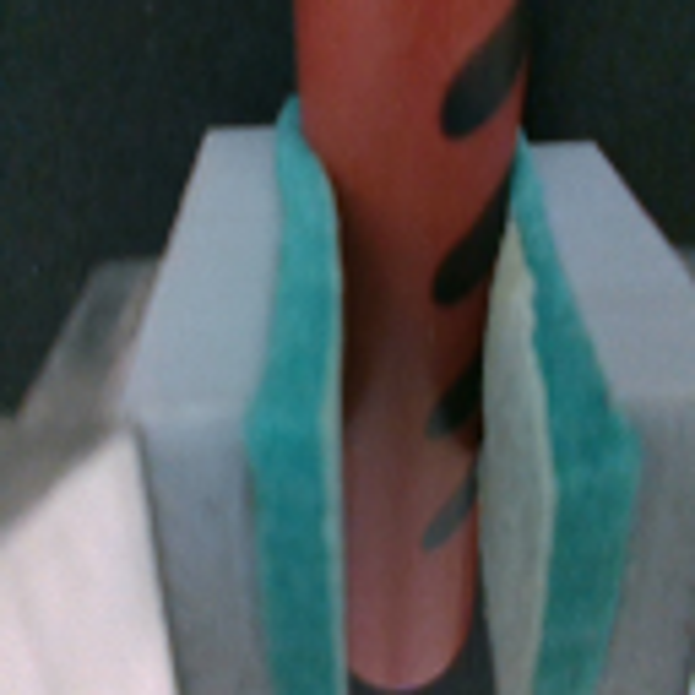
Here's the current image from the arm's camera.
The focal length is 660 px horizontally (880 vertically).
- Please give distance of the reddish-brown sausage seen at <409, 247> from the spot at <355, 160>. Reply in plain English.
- Going straight from the reddish-brown sausage seen at <409, 247> to the spot at <355, 160> covers 0.3 inches.
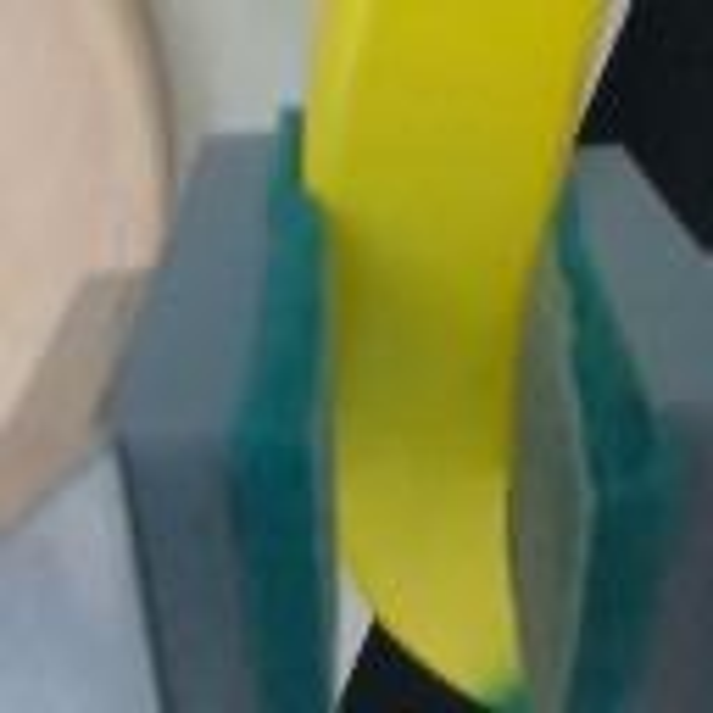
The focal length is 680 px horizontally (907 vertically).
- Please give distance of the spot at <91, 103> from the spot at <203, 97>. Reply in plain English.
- Going straight from the spot at <91, 103> to the spot at <203, 97> covers 0.9 inches.
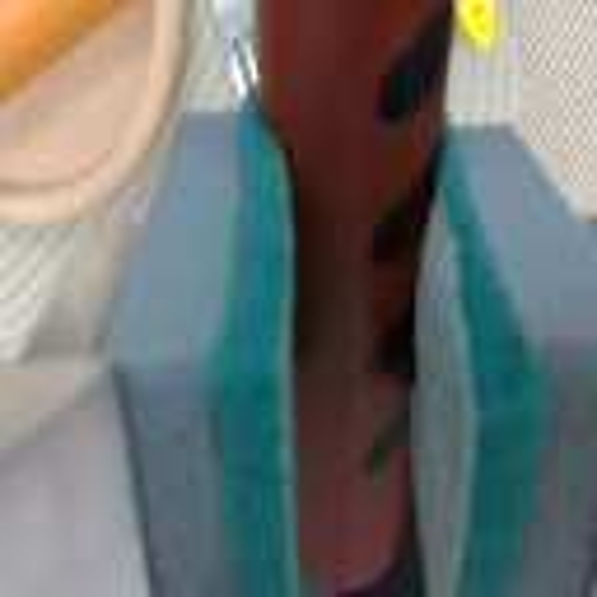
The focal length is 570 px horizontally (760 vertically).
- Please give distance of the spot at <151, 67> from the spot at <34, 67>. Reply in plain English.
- Going straight from the spot at <151, 67> to the spot at <34, 67> covers 1.9 inches.
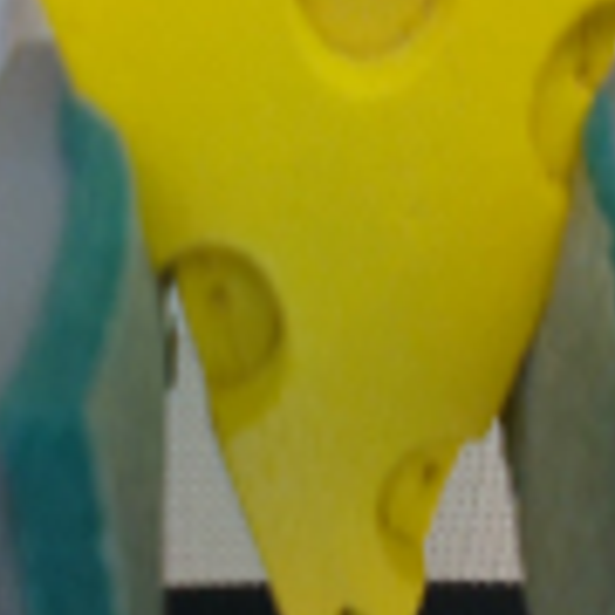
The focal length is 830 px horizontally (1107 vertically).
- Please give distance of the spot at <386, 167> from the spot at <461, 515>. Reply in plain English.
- Going straight from the spot at <386, 167> to the spot at <461, 515> covers 4.8 inches.
